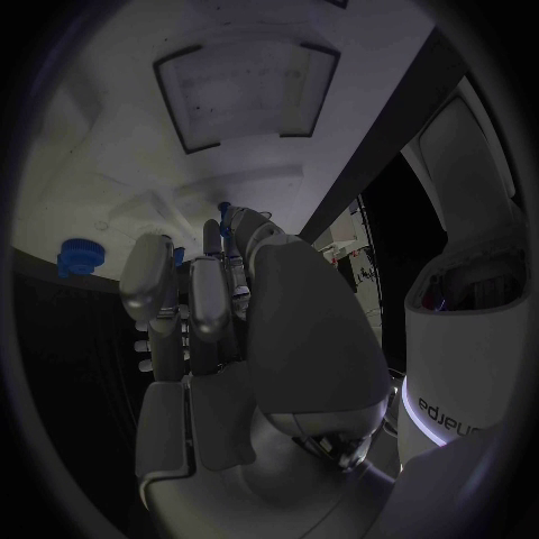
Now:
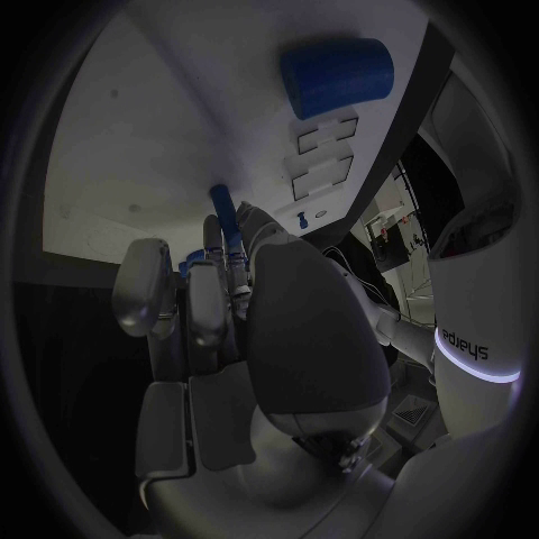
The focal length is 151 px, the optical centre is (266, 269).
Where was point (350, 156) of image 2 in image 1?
[333, 63]
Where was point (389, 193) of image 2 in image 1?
[343, 226]
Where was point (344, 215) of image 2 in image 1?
[297, 230]
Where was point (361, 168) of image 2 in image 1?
[337, 149]
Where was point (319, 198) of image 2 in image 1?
[257, 180]
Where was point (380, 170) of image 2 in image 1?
[361, 170]
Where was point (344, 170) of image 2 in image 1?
[312, 99]
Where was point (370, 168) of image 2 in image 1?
[349, 158]
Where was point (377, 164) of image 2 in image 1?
[362, 156]
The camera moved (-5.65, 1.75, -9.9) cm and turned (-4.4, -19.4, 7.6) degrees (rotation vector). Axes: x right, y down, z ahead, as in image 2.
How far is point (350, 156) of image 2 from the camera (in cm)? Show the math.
Same point in image 1: (333, 63)
Lens distortion: too large to triangulate
Depth: about 11.9 cm
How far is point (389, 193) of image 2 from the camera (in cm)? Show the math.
Same point in image 1: (343, 226)
Lens distortion: too large to triangulate
Depth: about 120.4 cm
